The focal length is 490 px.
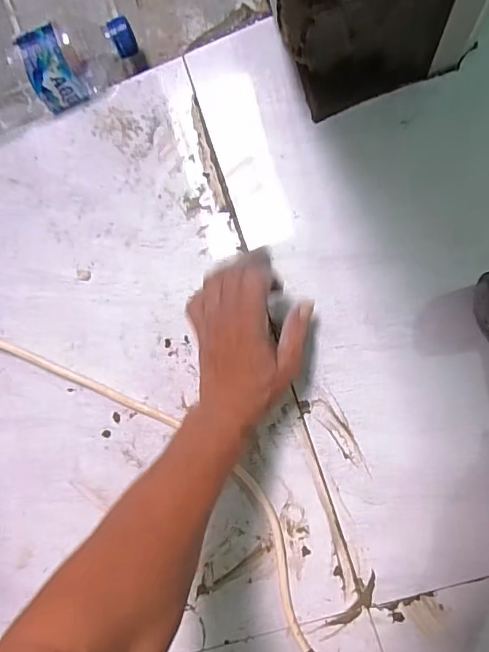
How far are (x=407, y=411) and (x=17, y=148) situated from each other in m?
0.488

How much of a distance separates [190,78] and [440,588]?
1.902ft

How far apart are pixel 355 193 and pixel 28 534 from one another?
0.513 metres

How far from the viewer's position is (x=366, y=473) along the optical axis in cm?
48.6

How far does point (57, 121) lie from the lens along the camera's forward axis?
557mm

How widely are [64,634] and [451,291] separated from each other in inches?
17.37

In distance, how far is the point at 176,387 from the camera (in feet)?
1.726

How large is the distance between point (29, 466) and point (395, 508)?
0.405 meters

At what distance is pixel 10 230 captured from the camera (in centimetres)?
55.9

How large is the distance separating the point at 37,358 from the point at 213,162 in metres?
0.273

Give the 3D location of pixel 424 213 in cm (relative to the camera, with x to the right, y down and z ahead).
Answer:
(18.2, -10.7, 50.3)

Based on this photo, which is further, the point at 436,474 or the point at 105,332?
the point at 105,332

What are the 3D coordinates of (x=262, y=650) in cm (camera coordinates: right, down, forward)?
(2.0, 36.4, 49.3)

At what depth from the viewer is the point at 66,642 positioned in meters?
0.252

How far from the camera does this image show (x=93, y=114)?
552 millimetres

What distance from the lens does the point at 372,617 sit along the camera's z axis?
0.476 m

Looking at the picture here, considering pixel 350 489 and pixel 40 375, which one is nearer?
pixel 350 489

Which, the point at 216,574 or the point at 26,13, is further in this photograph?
the point at 26,13

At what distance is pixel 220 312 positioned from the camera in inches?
17.66

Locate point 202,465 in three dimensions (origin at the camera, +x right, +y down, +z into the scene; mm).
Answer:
(-32, 111, 372)

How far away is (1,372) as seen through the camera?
1.831 feet
